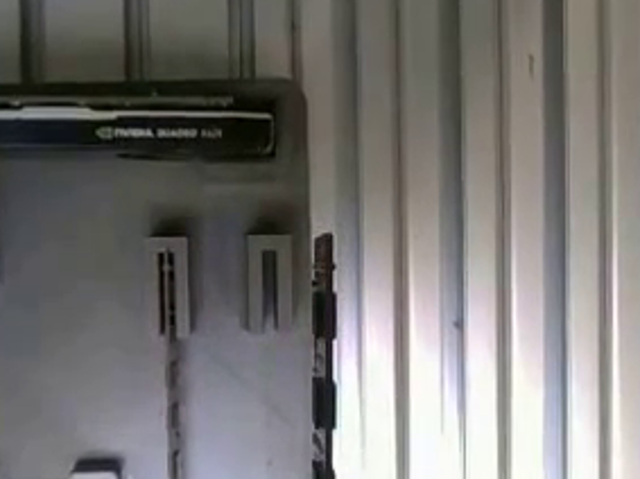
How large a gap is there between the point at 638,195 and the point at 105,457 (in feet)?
0.75

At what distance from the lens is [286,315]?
33.3cm

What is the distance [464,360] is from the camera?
346mm

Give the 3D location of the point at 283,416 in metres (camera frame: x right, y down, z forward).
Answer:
(-0.014, 0.067, 0.334)

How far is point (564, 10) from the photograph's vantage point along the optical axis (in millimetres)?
353

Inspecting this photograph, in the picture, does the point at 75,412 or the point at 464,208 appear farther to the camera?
the point at 464,208

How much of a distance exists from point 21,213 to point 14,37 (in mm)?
66

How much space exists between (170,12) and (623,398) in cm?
22.8

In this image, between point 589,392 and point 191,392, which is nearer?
point 191,392

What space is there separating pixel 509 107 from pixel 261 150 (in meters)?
0.12

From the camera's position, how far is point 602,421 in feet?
1.15

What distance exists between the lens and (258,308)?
32.5cm

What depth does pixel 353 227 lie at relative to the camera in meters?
0.34

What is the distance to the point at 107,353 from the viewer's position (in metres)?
0.33

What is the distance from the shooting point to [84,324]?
1.068 ft

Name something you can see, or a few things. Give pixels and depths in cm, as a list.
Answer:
- grey parts tray [57, 382]: 32.4 cm
- graphics card [102, 127]: 25.8 cm
- slotted holder [270, 283]: 32.5 cm

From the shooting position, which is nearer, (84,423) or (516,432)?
(84,423)

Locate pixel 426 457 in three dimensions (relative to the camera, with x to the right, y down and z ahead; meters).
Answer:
(0.041, 0.084, 0.343)
